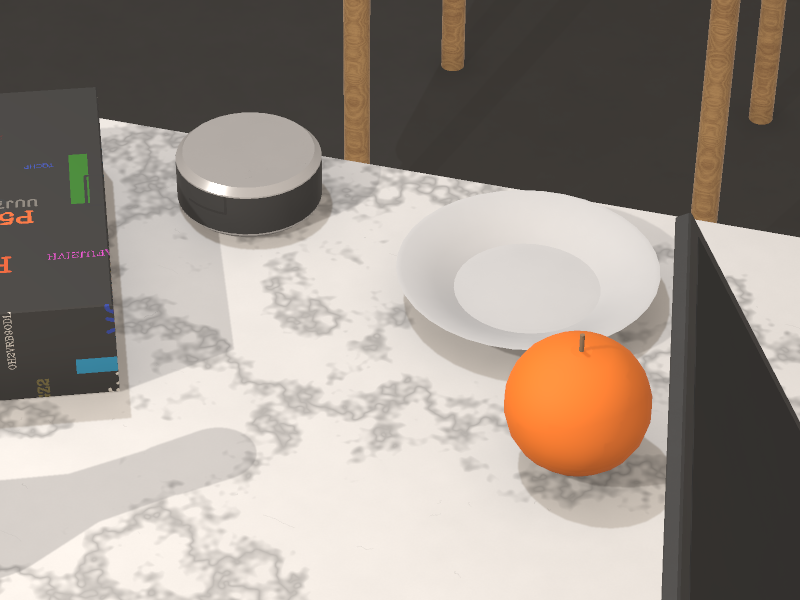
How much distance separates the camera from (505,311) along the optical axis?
1.400 m

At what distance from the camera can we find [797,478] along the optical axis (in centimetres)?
119.2

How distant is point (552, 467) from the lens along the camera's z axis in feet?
4.187

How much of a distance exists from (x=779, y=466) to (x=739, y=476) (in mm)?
75

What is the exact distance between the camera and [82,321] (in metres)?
1.316

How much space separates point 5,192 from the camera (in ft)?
4.561

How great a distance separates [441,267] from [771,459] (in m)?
0.317

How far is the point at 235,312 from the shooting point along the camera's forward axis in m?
1.404

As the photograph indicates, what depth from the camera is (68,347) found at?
1.326 m

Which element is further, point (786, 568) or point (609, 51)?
point (609, 51)

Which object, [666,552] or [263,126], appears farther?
[263,126]

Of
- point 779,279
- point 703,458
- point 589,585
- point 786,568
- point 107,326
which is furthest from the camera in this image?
point 779,279

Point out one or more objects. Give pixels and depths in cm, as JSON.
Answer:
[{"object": "can", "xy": [249, 174], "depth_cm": 144.8}]

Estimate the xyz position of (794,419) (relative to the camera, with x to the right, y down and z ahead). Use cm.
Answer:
(19.1, 5.8, 122.5)

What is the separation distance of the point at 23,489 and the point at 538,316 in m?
0.303

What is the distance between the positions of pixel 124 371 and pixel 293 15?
1847 mm

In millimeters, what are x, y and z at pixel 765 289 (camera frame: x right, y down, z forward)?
(206, -6, 1424)

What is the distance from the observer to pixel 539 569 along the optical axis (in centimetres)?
124.5
